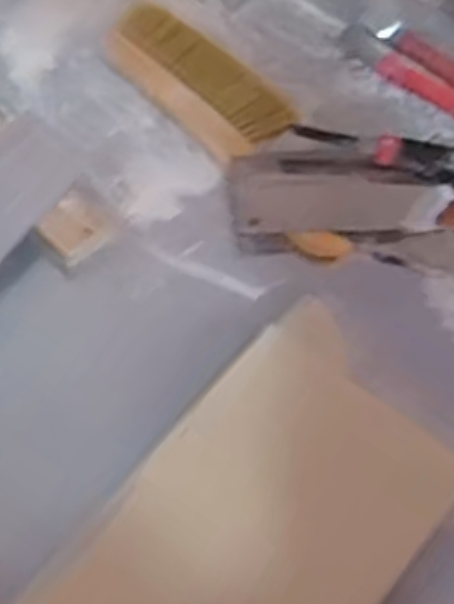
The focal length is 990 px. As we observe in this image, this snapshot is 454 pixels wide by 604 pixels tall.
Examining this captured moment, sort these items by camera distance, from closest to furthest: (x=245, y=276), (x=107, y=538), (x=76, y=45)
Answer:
1. (x=107, y=538)
2. (x=245, y=276)
3. (x=76, y=45)

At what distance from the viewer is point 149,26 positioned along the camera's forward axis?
3.398ft

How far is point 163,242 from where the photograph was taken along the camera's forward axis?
3.046 ft

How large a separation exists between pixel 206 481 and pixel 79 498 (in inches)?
4.68

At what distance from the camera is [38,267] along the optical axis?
895 mm

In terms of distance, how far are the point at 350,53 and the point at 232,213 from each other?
251 mm

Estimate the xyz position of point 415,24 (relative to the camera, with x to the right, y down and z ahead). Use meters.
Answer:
(0.198, -0.294, 1.047)

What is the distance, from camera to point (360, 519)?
88.2 cm

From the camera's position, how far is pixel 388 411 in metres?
0.889

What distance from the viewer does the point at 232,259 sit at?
0.932 meters

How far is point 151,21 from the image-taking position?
1.039 m

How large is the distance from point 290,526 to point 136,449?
5.91 inches

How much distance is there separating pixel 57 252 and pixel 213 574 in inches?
12.21

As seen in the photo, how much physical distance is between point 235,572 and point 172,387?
168 mm

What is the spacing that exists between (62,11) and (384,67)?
366mm

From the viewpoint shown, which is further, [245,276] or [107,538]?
[245,276]

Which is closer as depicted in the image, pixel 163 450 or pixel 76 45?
pixel 163 450

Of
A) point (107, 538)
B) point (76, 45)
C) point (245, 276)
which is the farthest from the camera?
point (76, 45)

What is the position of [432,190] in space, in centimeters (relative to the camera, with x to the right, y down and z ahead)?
(19.2, -10.6, 94.9)

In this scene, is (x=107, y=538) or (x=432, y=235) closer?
(x=107, y=538)

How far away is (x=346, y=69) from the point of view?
105.4 centimetres

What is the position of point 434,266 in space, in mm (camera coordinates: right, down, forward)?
(188, -35, 934)

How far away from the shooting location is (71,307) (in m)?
0.901
